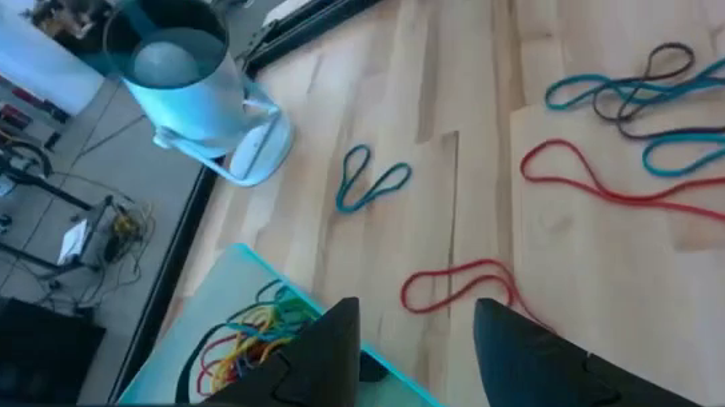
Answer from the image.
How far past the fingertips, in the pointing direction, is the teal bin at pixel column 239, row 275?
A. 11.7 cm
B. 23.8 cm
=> B
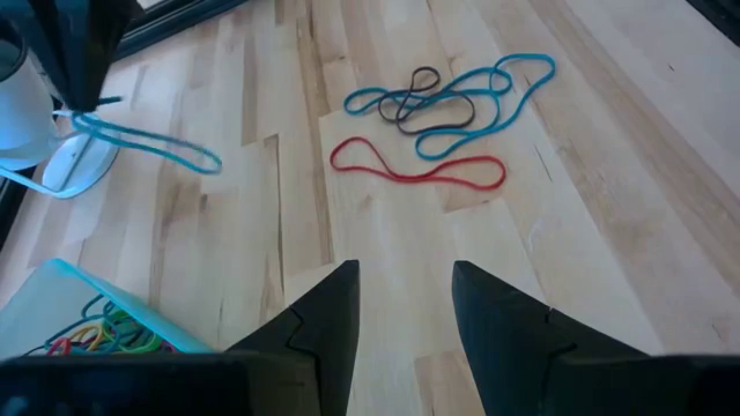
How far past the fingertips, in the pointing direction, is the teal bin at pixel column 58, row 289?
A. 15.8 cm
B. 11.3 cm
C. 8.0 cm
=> A
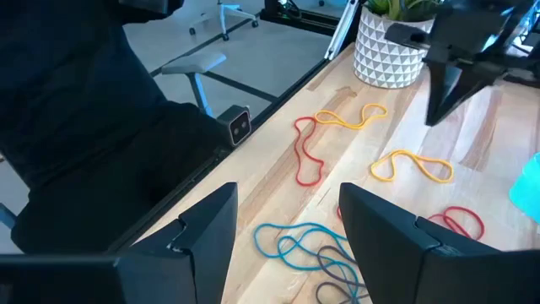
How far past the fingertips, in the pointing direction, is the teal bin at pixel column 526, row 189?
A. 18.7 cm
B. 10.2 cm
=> A
